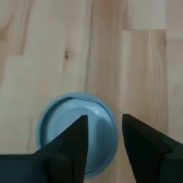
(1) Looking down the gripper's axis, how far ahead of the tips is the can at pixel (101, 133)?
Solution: 1.1 centimeters
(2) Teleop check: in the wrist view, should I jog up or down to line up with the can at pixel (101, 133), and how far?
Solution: Down: 1.6 centimeters
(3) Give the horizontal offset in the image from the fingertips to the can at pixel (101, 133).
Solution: Left: 0.1 centimeters
